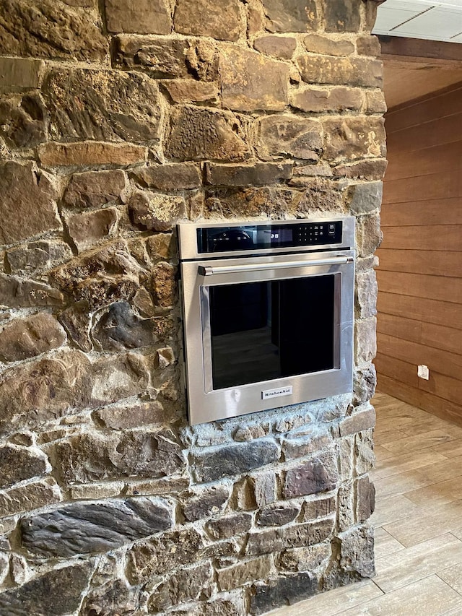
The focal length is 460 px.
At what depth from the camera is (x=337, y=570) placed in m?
1.99

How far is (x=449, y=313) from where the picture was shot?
332cm

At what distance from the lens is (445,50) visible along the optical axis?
2.50 m

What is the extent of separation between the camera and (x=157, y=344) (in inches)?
63.7

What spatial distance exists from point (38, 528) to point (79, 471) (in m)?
0.22

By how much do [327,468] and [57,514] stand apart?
3.42ft

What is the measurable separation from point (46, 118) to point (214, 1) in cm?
67

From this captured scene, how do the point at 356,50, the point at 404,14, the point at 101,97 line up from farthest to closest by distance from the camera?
the point at 404,14 → the point at 356,50 → the point at 101,97

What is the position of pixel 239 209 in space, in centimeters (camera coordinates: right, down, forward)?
(3, -35, 164)

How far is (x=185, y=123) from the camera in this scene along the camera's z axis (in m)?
1.54

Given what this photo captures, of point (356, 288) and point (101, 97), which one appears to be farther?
point (356, 288)

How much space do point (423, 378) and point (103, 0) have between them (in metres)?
3.25

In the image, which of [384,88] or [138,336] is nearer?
[138,336]

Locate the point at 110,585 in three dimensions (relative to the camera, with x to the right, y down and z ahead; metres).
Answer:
(-0.43, 0.99, 1.65)

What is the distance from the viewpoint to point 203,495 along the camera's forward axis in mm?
1725

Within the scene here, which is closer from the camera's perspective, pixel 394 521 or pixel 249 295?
pixel 249 295

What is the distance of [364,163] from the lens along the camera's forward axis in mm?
1801

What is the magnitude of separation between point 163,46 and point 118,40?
5.6 inches

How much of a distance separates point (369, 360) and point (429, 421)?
183cm

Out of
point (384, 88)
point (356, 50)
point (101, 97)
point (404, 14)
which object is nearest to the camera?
point (101, 97)

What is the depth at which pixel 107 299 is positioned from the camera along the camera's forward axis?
4.99ft

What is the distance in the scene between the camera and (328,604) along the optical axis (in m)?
1.90

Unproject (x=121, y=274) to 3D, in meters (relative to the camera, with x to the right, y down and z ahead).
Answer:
(-0.36, -0.11, 1.53)
